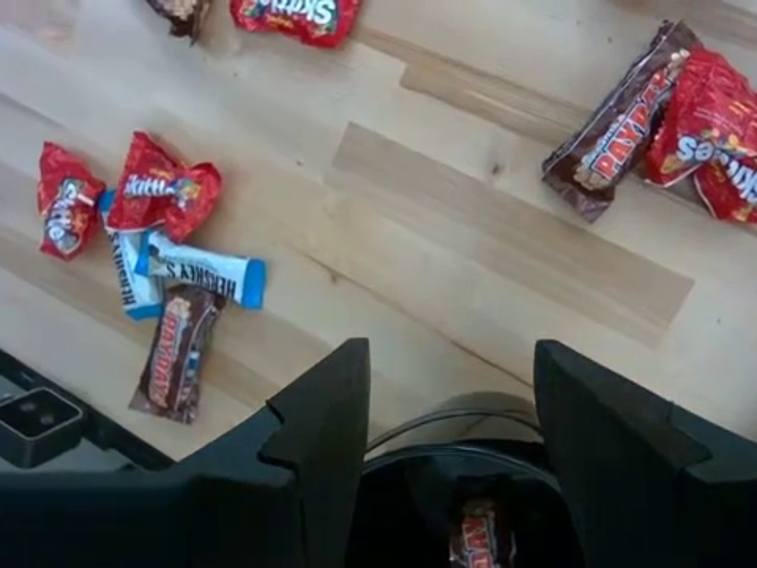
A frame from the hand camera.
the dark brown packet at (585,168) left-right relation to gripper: right
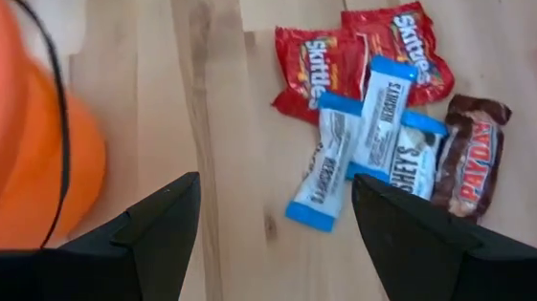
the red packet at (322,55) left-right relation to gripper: right
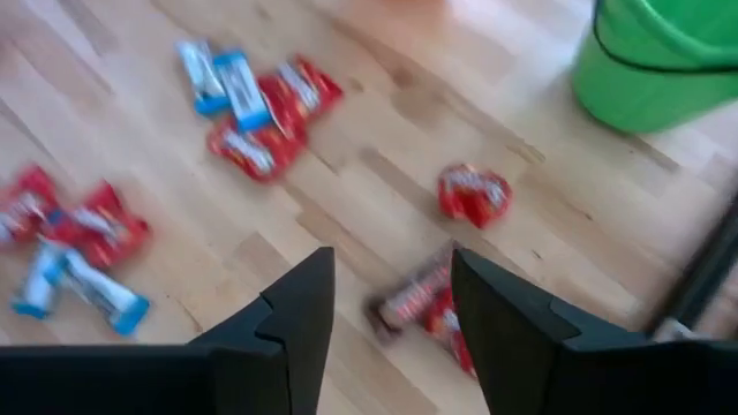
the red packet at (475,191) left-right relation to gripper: right
